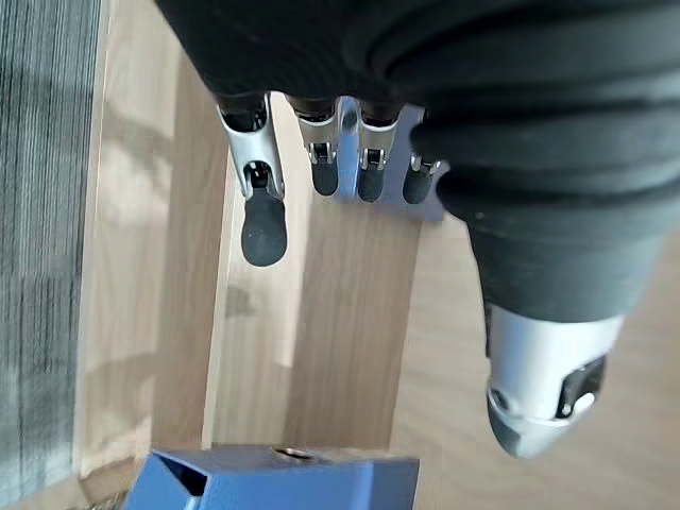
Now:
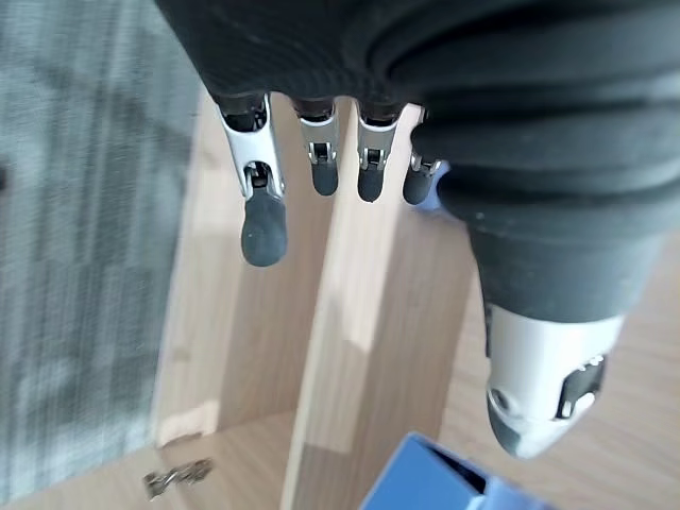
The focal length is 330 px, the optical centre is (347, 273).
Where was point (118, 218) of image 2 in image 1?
[2, 220]
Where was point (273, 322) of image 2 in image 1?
[209, 325]
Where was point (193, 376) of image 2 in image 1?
[115, 395]
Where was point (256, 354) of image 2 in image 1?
[192, 362]
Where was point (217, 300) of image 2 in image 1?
[136, 306]
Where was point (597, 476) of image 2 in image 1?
[546, 463]
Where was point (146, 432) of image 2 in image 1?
[68, 461]
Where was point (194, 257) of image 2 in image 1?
[102, 260]
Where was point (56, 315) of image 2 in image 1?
out of view
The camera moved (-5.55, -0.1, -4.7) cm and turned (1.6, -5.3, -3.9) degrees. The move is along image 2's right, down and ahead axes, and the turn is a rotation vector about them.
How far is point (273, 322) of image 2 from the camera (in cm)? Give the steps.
Match in image 1: (209, 325)
Lens distortion: small
Without the rotation = (209, 325) rotated by (-1.6, 5.3, 3.9) degrees = (240, 324)
Parallax in x = 240 − 273 = -33 px
Pixels from centre = 240 − 347 = -107 px
Depth = (focal length × move right − pixels from centre × move ahead) ÷ parallax = (330 × (-5.55) − (-107) × (-4.7)) ÷ (-33) = (-1831.5 − 502.9) ÷ (-33) = -2334.4 ÷ (-33) = 70.7 cm
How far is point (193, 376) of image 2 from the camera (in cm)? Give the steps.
Match in image 1: (115, 395)
Lens distortion: small
Without the rotation = (115, 395) rotated by (-1.6, 5.3, 3.9) degrees = (148, 384)
Parallax in x = 148 − 193 = -45 px
Pixels from centre = 148 − 347 = -199 px
Depth = (focal length × move right − pixels from centre × move ahead) ÷ parallax = (330 × (-5.55) − (-199) × (-4.7)) ÷ (-45) = (-1831.5 − 935.3) ÷ (-45) = -2766.8 ÷ (-45) = 61.5 cm
